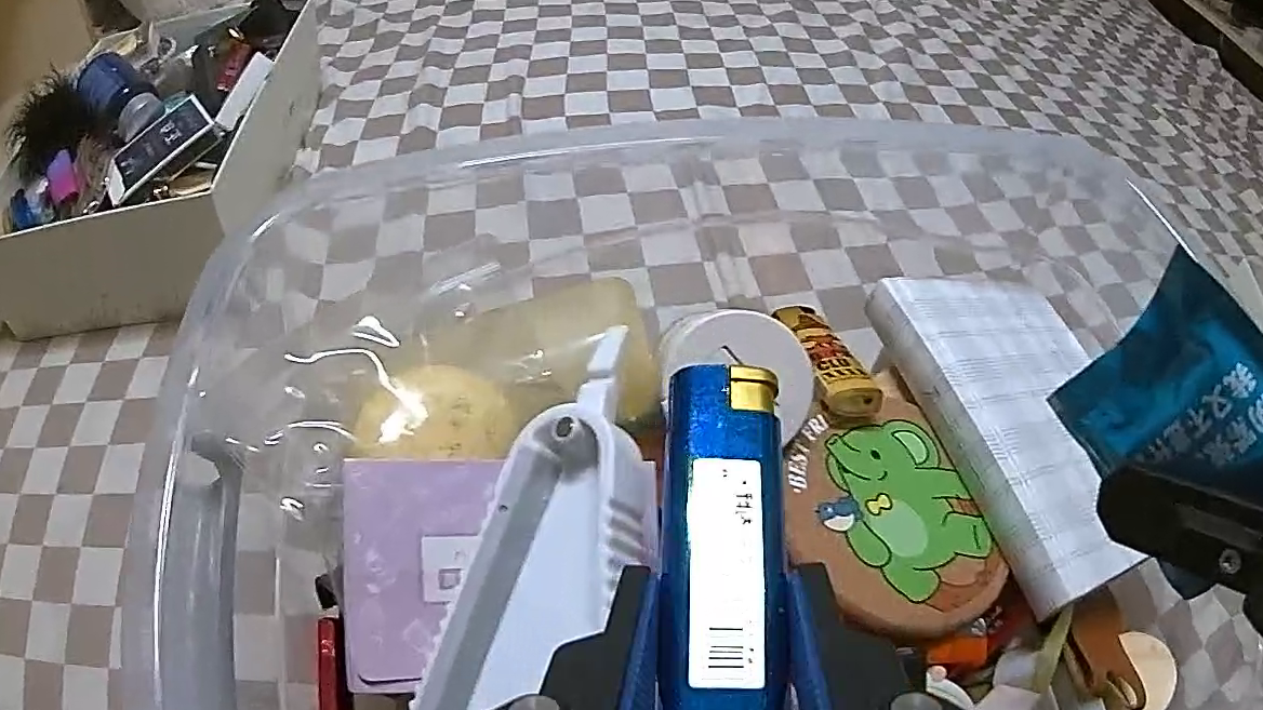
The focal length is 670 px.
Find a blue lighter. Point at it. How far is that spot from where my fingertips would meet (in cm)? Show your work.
Where the fingertips would meet: at (716, 588), depth ≈ 13.1 cm
Blue lighter: at (721, 571), depth ≈ 12.0 cm
Ahead = object depth − fingertip depth = 12.0 − 13.1 = -1.1 cm
Right of the fingertips ≈ 0.1 cm
Down from the fingertips ≈ -0.6 cm
Straight-line distance = √(ahead² + right² + down²) = √((-1.1)² + 0.1² + (-0.6)²) = 1.3 cm
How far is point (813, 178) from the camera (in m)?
0.23
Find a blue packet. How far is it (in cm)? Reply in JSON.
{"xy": [1196, 394], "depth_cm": 11.1}
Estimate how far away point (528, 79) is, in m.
0.56
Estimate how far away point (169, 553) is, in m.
0.12
